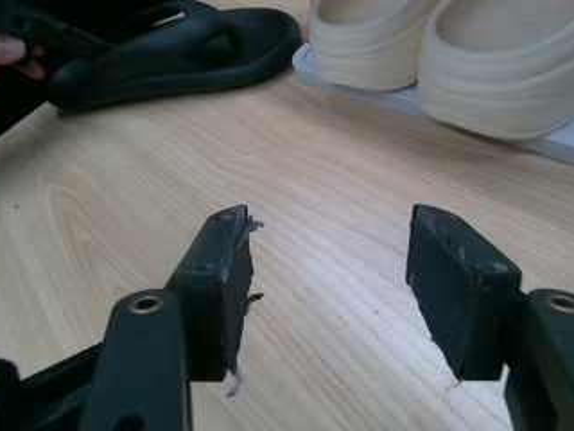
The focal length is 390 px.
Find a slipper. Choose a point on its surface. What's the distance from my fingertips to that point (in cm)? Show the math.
Where the fingertips would meet: pixel (329, 237), depth ≈ 11.2 cm
Slipper: pixel (192, 49), depth ≈ 35.4 cm
Forward = object depth - fingertip depth = 35.4 - 11.2 = 24.2 cm
Right of the fingertips ≈ -10.5 cm
Down from the fingertips ≈ -15.7 cm
Distance = sqrt(forward^2 + right^2 + down^2) = sqrt(24.2^2 + (-10.5)^2 + (-15.7)^2) = 30.7 cm
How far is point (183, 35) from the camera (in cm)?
33.9
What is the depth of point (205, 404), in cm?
19.2
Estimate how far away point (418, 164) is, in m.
0.237
